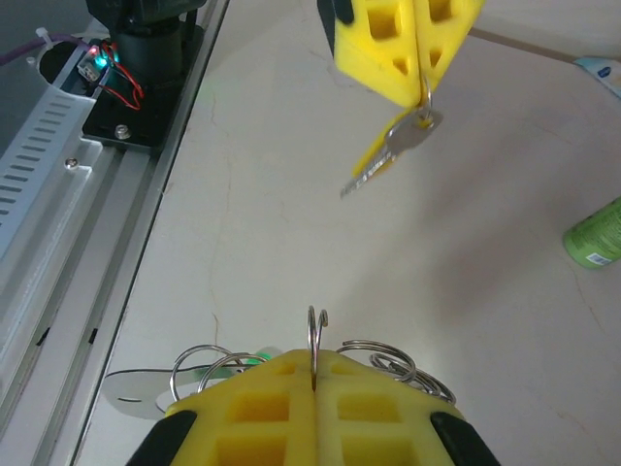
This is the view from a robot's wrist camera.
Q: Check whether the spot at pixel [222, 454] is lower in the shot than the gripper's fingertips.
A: Yes
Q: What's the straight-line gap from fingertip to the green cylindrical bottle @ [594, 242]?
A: Approx. 0.396 m
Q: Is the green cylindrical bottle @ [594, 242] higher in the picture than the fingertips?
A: Yes
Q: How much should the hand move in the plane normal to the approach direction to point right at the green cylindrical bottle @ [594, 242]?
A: Right by 0.278 m; down by 0.103 m
